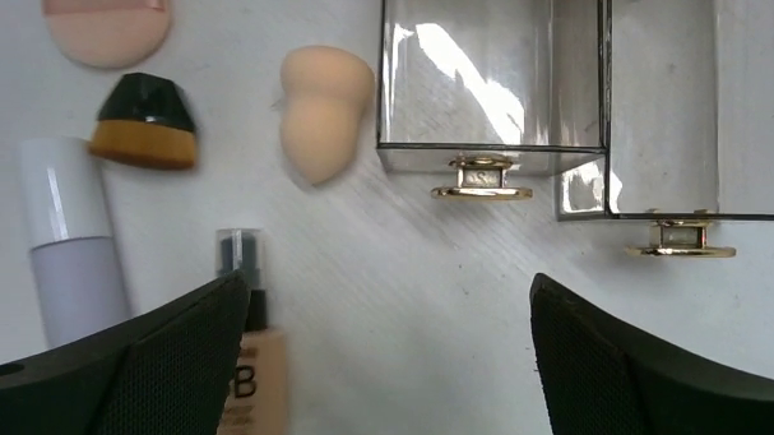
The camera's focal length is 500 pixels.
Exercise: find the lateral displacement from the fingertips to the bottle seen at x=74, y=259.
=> It comes to 13.3 centimeters to the left.
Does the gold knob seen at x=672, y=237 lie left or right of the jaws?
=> Right for the gold knob seen at x=672, y=237.
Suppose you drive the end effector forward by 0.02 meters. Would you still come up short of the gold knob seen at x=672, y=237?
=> yes
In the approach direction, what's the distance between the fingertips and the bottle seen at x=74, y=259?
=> About 3.8 centimeters.
